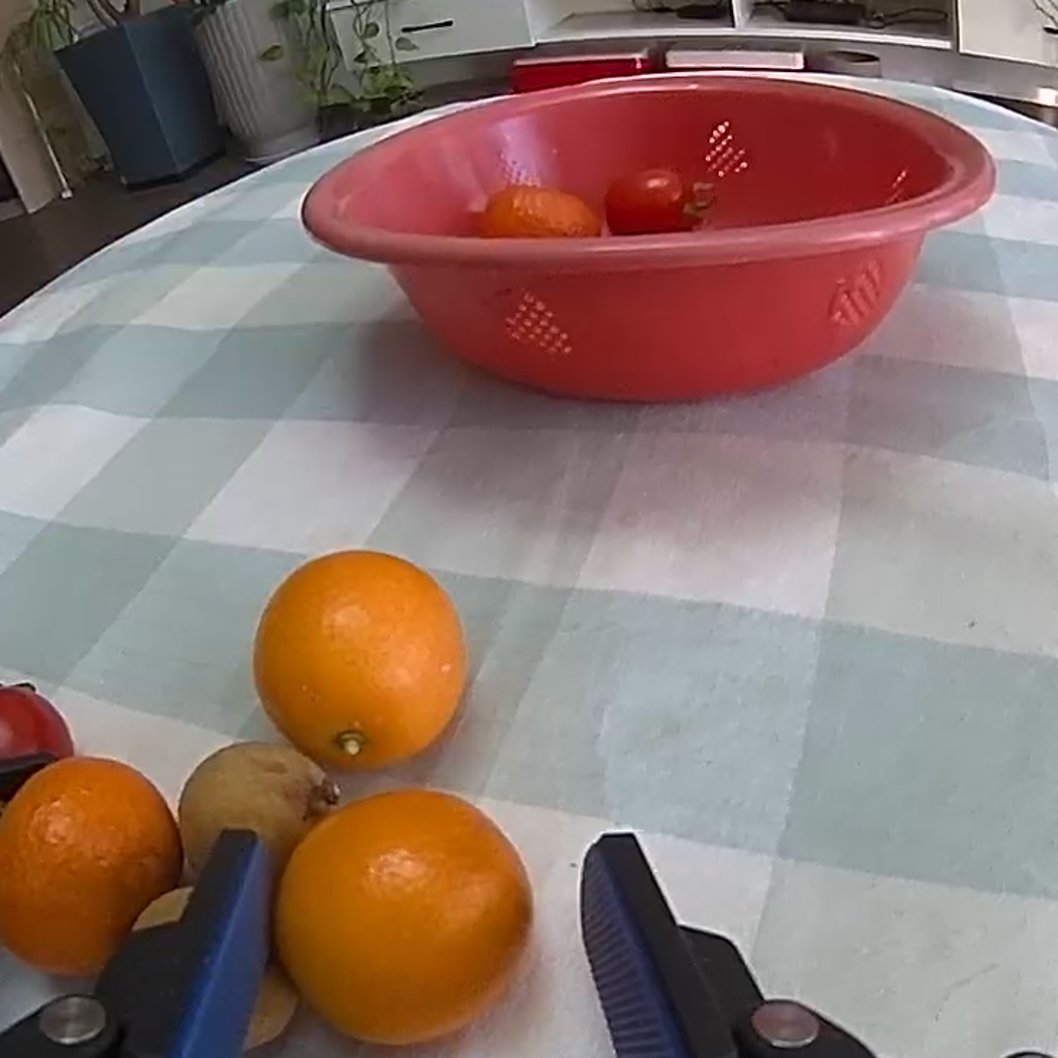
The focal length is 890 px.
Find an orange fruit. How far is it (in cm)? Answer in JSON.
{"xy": [401, 904], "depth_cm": 11.0}
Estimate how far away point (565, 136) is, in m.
0.286
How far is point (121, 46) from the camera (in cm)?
195.9
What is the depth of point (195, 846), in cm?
14.1
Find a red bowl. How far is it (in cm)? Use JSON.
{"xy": [834, 181], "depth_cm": 24.6}
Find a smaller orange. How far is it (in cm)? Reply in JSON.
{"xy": [80, 852], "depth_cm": 13.1}
